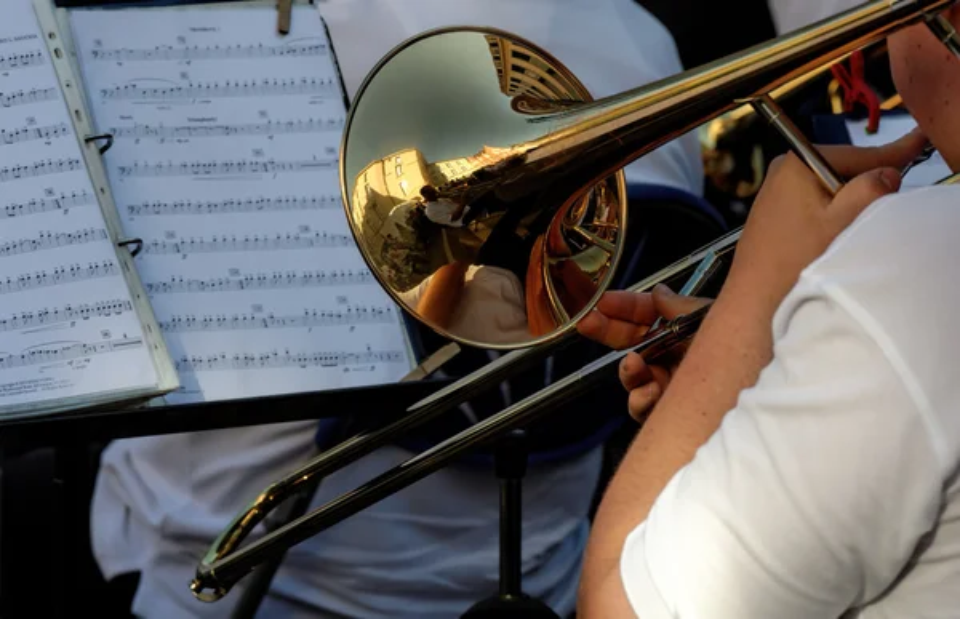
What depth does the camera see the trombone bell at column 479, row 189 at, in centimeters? I'd estimate 115.9cm.
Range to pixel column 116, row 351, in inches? Somewhere near 52.5in.
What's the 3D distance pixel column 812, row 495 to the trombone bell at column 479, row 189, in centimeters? Estimated: 36.2cm.
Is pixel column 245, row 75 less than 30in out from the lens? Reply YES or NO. NO.
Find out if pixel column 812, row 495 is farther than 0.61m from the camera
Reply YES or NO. YES.
